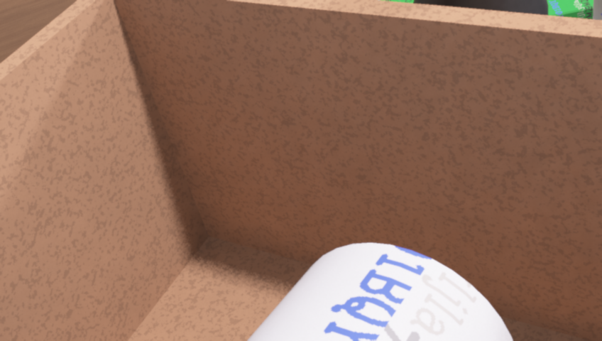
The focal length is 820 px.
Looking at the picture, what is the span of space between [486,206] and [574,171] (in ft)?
0.156

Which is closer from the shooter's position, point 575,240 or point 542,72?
point 542,72

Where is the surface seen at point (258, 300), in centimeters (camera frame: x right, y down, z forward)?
(-2.3, 7.0, 44.2)

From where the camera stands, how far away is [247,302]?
442 mm

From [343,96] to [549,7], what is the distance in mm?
173

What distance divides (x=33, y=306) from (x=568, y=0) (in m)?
0.328

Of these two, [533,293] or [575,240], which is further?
[533,293]

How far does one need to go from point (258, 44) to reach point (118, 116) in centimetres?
8.9

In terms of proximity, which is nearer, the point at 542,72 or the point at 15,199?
the point at 542,72

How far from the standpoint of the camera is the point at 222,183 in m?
0.443

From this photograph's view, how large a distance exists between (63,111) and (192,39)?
6.7cm

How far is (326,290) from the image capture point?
243 millimetres

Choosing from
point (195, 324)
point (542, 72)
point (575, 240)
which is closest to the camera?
point (542, 72)

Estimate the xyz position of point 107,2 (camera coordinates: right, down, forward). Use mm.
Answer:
(-90, -78, 381)

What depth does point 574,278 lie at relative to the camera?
0.358 metres

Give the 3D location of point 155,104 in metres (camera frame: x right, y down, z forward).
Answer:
(-0.075, -0.034, 0.424)

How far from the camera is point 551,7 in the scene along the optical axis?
0.460 m

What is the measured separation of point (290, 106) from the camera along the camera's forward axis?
374 millimetres

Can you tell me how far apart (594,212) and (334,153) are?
11.8 centimetres

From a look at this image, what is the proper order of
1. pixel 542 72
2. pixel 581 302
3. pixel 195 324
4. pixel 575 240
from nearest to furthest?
pixel 542 72
pixel 575 240
pixel 581 302
pixel 195 324

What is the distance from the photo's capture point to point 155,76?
40.8cm

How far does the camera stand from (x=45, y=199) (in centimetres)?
37.0

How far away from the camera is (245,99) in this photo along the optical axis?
38.6 centimetres
